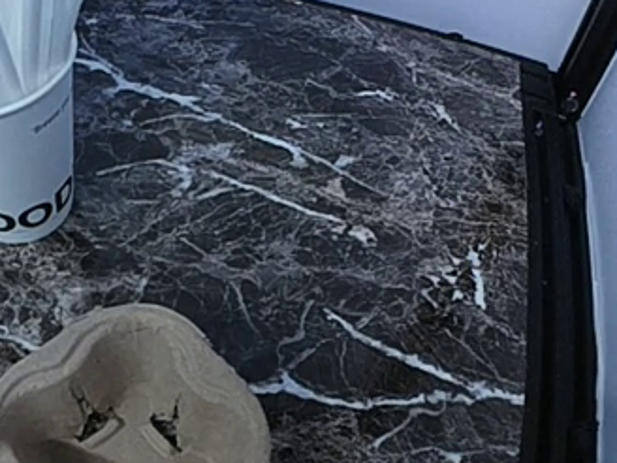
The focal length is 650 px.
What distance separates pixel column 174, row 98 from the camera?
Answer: Roughly 16.1 inches.
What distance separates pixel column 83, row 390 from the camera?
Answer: Roughly 10.3 inches.
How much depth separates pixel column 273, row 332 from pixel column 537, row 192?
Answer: Roughly 3.7 inches.
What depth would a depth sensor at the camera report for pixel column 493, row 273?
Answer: Roughly 14.5 inches.
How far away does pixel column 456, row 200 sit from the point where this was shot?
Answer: Roughly 15.6 inches.
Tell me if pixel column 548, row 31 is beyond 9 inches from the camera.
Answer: Yes.
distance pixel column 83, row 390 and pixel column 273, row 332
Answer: Roughly 4.0 inches.
